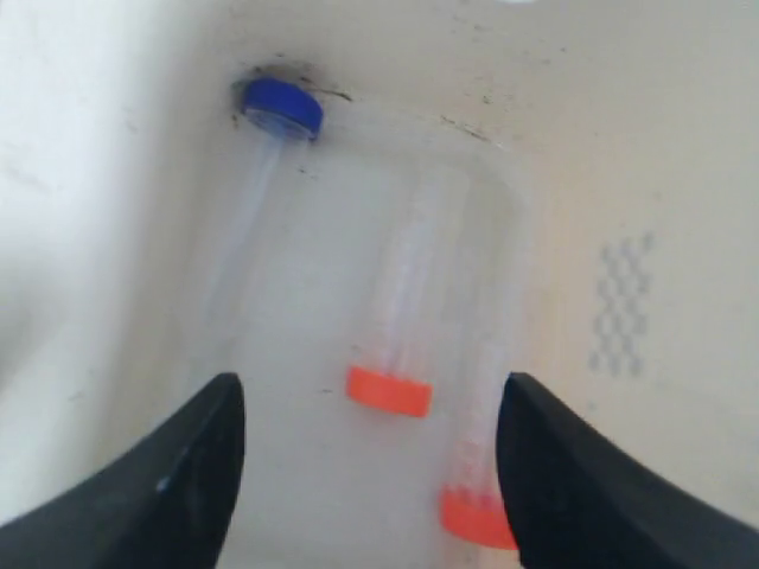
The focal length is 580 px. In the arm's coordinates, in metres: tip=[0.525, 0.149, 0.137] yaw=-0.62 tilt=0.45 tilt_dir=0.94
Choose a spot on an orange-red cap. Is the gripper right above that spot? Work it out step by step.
Orange-red cap: at (377, 390)
Where the gripper would land: (367, 363)
Gap right in the image ≈ 0.004 m
Gap up in the image ≈ -0.011 m
Image right, in the arm's axes = (cos(yaw), sin(yaw)) = (cos(-0.62), sin(-0.62)) = (0.814, -0.581)
Image up, in the arm's axes = (-sin(yaw), cos(yaw)) = (0.581, 0.814)
Move = gap right · image right + gap up · image up = 0.004 · (0.814, -0.581) + (-0.011) · (0.581, 0.814) = (-0.003, -0.011) m
Goal = tip + move = (0.525, 0.149) + (-0.003, -0.011) = (0.522, 0.138) m
Distance to move = √((-0.003)² + (-0.011)²) = 0.011 m
Lined up (within 0.02 m)? 0.011 < 0.02, so yes
